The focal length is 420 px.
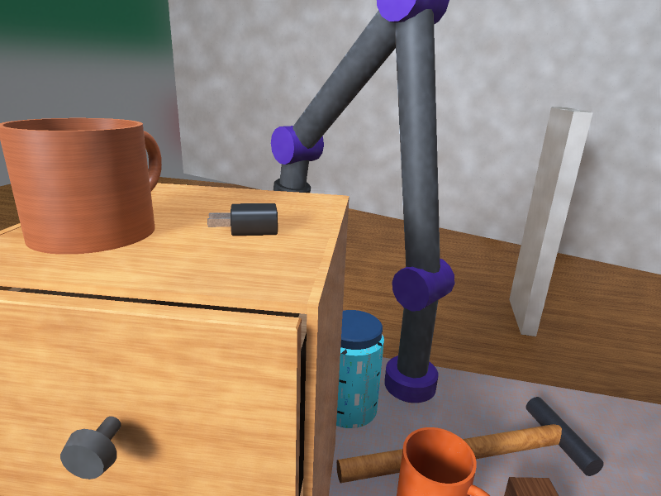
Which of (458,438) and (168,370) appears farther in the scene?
(458,438)

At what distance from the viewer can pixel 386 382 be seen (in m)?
0.645

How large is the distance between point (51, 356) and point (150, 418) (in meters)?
0.064

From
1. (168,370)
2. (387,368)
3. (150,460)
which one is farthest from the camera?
(387,368)

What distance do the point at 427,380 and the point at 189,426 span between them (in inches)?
17.56

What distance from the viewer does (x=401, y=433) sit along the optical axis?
0.570 m

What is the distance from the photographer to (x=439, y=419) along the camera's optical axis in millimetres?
596

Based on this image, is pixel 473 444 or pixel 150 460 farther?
pixel 473 444

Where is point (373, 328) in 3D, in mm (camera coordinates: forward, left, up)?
(547, -55, -104)

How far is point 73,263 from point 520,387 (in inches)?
25.49

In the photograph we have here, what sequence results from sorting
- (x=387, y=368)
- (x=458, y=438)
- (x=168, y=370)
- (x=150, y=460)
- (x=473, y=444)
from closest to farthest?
(x=168, y=370), (x=150, y=460), (x=458, y=438), (x=473, y=444), (x=387, y=368)

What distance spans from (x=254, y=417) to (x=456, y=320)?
234.6 centimetres

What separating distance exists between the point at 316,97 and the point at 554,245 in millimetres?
1879

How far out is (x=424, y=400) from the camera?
24.48 inches

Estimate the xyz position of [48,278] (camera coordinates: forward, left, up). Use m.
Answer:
(0.236, 0.156, -0.017)

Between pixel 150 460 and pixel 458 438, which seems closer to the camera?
pixel 150 460

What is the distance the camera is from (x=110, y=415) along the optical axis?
0.247 metres

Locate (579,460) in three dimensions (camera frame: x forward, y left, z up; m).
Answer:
(0.519, -0.304, -0.260)

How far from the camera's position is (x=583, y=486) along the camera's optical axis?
1.655 ft

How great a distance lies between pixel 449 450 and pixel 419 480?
0.071 metres

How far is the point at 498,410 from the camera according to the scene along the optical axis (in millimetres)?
618

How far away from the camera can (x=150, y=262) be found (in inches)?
10.25

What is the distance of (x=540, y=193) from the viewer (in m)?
2.260
